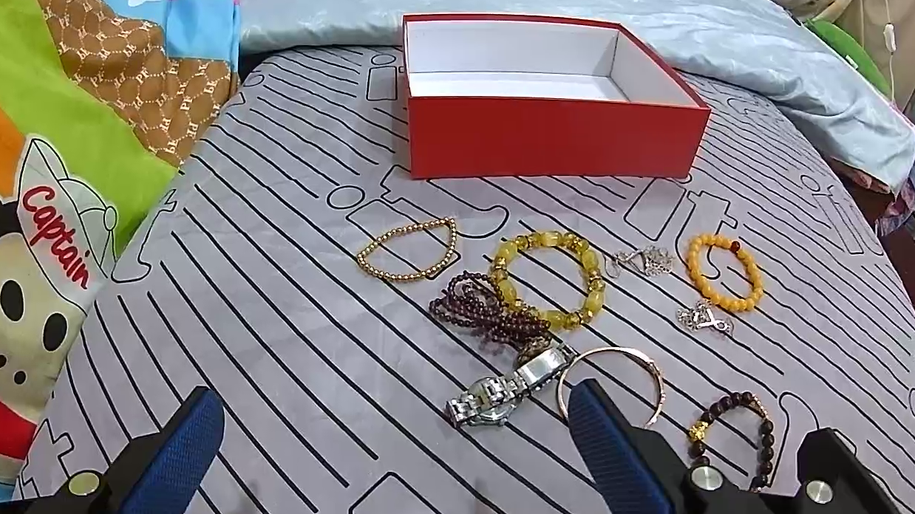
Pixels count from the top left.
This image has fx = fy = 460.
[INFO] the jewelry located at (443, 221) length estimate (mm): 61
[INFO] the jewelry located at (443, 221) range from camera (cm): 29
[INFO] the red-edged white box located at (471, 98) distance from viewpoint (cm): 27
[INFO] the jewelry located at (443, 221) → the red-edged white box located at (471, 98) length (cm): 8
